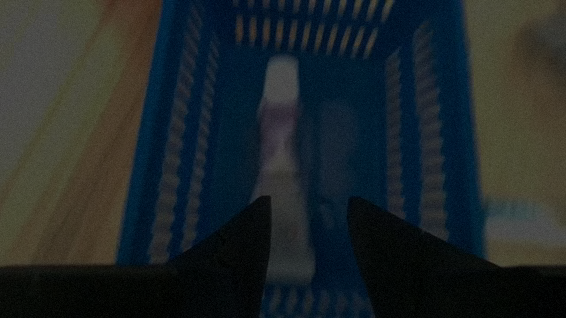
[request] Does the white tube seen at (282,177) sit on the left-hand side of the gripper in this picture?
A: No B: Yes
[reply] B
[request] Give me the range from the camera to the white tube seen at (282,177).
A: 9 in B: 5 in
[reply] B
